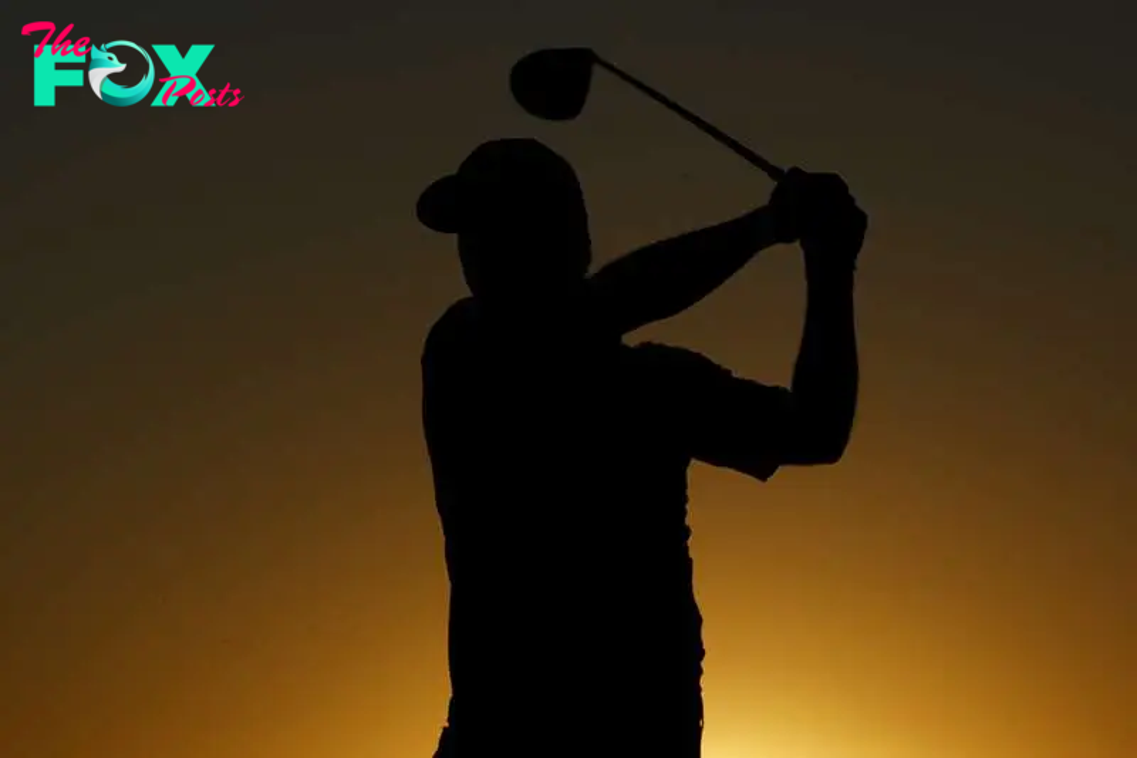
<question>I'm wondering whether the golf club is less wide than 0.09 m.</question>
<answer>no</answer>
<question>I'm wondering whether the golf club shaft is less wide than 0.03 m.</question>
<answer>yes</answer>
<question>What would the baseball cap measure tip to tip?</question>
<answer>Roughly 0.23 m at its longest.</answer>
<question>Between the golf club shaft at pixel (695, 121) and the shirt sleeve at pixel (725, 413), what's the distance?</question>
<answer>It comes to 0.57 m.</answer>
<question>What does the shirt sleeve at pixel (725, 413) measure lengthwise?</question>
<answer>Somewhere around 0.26 m.</answer>
